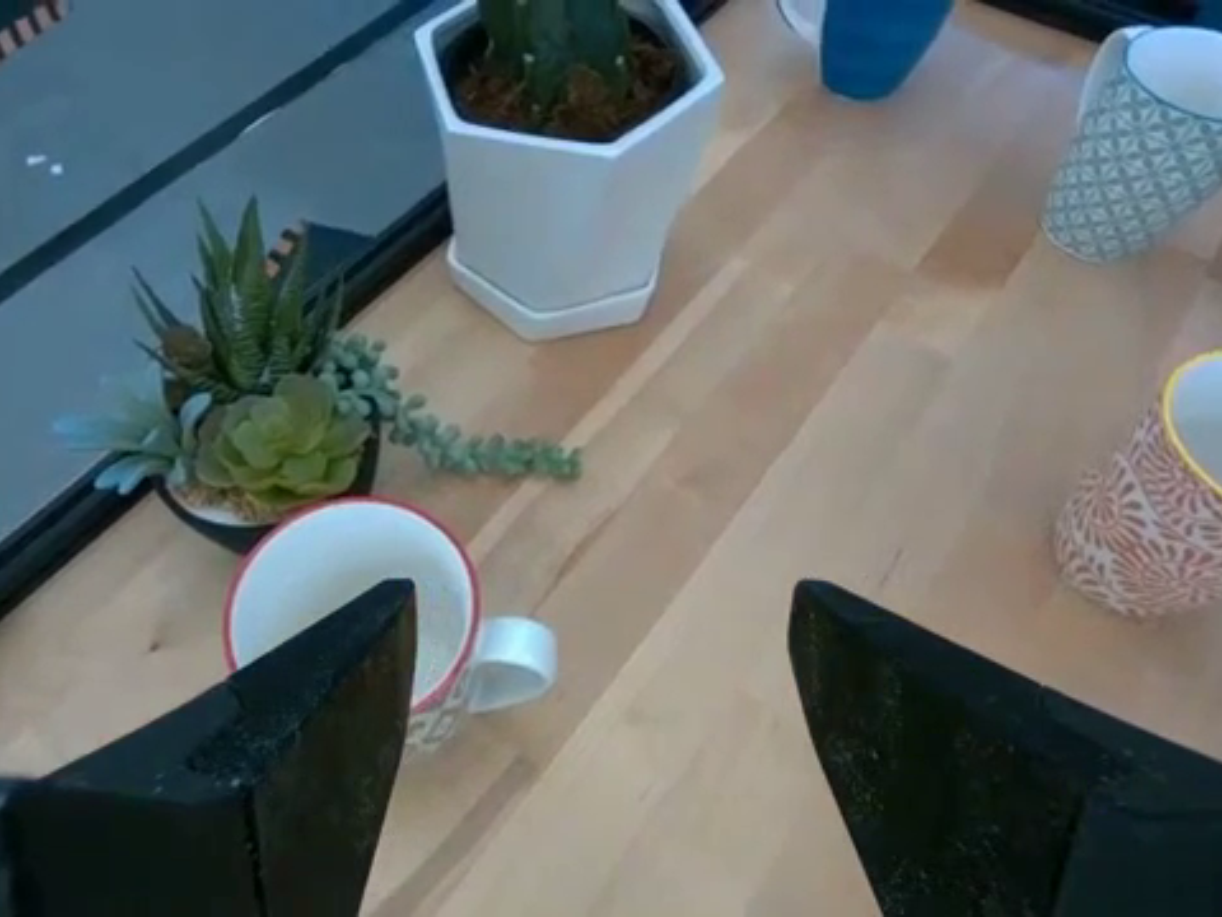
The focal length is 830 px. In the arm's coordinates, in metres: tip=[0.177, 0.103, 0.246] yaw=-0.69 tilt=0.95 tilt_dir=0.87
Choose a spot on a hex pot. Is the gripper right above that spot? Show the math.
Hex pot: at (568, 177)
Going straight down, the gripper lands at: (538, 886)
Error right in the image: about 0.012 m
Error up in the image: about 0.260 m
Image right, in the arm's axes = (cos(yaw), sin(yaw)) = (cos(-0.69), sin(-0.69)) = (0.771, -0.637)
Image up, in the arm's axes = (-sin(yaw), cos(yaw)) = (0.637, 0.771)
Move = error right * image right + error up * image up = 0.012 * (0.771, -0.637) + 0.260 * (0.637, 0.771) = (0.175, 0.193) m
New position = tip + move = (0.177, 0.103) + (0.175, 0.193) = (0.352, 0.296) m
Distance to move = sqrt(0.175^2 + 0.193^2) = 0.261 m
Lined up (within 0.02 m)? 0.261 >= 0.02, so no
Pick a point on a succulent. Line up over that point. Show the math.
Succulent: at (253, 419)
Going straight down, the gripper lands at: (538, 886)
Error right in the image: about -0.116 m
Error up in the image: about 0.156 m
Image right, in the arm's axes = (cos(yaw), sin(yaw)) = (cos(-0.69), sin(-0.69)) = (0.771, -0.637)
Image up, in the arm's axes = (-sin(yaw), cos(yaw)) = (0.637, 0.771)
Move = error right * image right + error up * image up = -0.116 * (0.771, -0.637) + 0.156 * (0.637, 0.771) = (0.010, 0.194) m
New position = tip + move = (0.177, 0.103) + (0.010, 0.194) = (0.187, 0.297) m
Distance to move = sqrt(0.010^2 + 0.194^2) = 0.194 m
Lined up before moving (within 0.02 m)? 0.194 >= 0.02, so no
